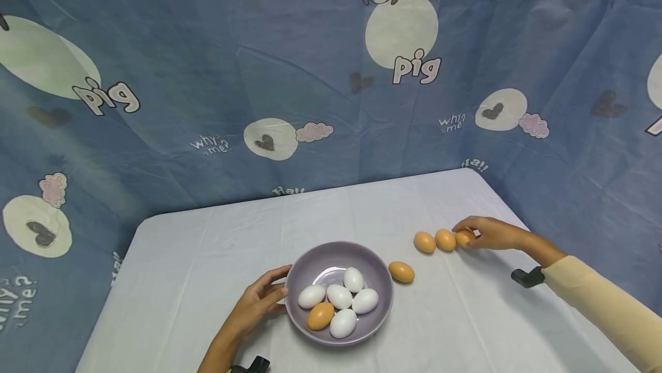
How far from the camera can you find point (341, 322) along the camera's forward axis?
1.507 ft

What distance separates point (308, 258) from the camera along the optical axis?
1.662ft

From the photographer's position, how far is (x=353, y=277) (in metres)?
0.514

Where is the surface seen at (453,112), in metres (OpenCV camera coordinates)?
(0.282, -0.202, 0.619)

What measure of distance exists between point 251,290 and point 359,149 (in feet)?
1.478

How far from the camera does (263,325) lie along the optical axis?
49.1cm

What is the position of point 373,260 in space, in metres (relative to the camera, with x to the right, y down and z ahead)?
(0.067, 0.165, 0.501)

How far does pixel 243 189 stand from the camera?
2.357 ft

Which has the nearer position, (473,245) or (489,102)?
(473,245)

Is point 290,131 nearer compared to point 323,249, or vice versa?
point 323,249

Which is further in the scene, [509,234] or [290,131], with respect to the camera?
[290,131]

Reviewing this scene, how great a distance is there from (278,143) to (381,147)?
281 mm

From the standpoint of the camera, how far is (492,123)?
68.7cm

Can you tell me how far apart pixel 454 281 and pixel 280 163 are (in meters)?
0.520

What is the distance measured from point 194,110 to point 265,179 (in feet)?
0.828

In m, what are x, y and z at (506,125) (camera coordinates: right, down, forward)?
(0.444, -0.179, 0.665)

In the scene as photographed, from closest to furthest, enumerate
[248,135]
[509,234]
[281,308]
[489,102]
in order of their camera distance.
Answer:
1. [509,234]
2. [281,308]
3. [248,135]
4. [489,102]

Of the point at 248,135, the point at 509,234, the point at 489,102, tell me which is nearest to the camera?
the point at 509,234

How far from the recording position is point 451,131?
2.196 ft

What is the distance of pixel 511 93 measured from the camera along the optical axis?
61.2cm

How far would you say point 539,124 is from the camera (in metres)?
0.587

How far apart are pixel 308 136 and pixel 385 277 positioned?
0.396 meters

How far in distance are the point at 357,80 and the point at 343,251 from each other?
40.6 centimetres
